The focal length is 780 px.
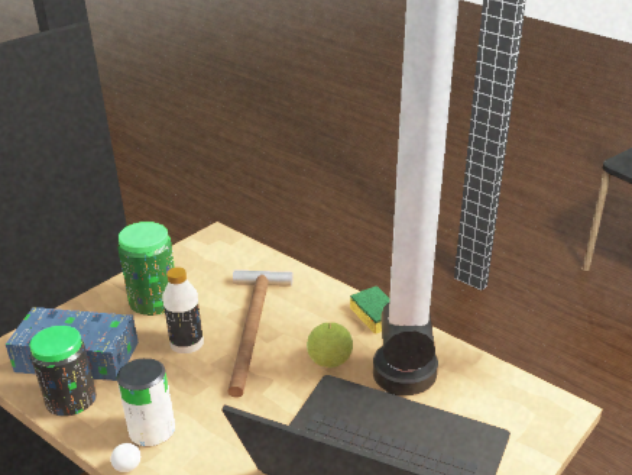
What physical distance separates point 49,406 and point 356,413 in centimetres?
46.2

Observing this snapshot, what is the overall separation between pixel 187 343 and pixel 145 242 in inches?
7.34

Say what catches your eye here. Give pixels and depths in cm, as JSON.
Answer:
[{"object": "sponge", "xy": [369, 307], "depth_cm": 139.4}, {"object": "box", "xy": [97, 333], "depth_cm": 130.5}, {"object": "bottle", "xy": [182, 313], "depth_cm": 130.5}, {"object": "can", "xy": [146, 401], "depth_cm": 112.5}]

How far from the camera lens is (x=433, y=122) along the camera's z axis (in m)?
1.010

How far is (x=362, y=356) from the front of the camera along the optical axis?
1330 millimetres

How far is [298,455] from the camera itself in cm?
99.3

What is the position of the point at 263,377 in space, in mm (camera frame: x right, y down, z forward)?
(-84, 231, 1296)

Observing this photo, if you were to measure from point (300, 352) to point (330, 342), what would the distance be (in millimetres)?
95

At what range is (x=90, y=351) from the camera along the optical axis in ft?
4.169

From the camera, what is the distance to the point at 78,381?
1.207 meters

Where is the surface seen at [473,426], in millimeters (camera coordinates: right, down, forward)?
(242, 291, 1170)

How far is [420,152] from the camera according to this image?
103.4 cm

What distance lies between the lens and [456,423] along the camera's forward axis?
1.176 m

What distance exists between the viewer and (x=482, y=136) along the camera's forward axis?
8.351 ft
